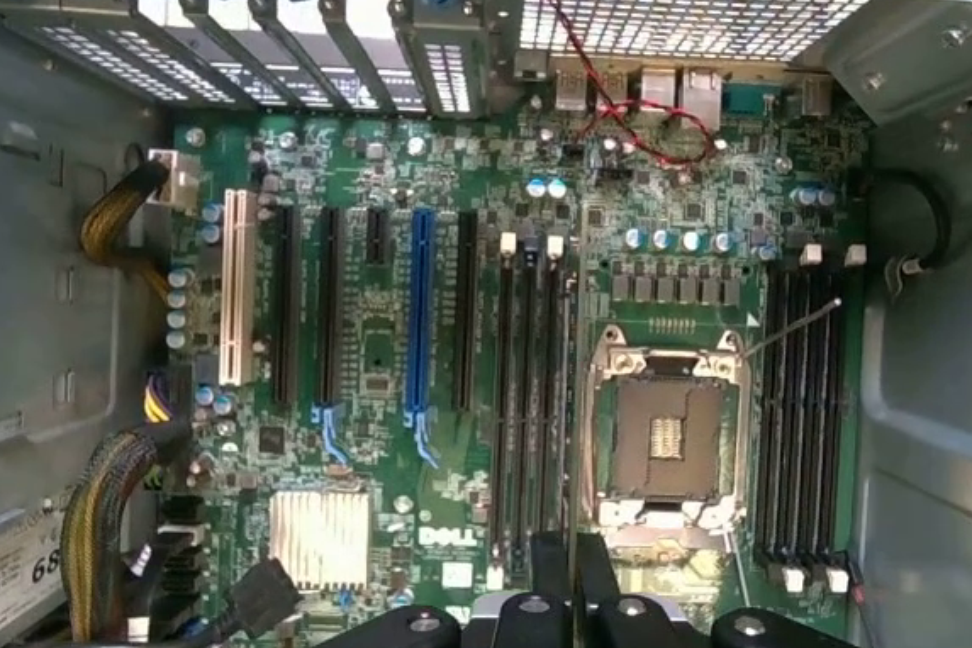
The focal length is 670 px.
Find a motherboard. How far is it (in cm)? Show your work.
Pixel: (460, 340)
Edge pixels: (194, 404), (856, 365)
Apparent size = sqrt((856 - 194)^2 + (404 - 365)^2) = 663 px
Physical size ≈ 30.7 cm
Distance from the camera = focal length * physical size / apparent size = 670 * 30.7 / 663 = 31.0 cm
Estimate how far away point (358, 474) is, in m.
0.309
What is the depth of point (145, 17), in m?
0.198
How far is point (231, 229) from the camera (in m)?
0.289
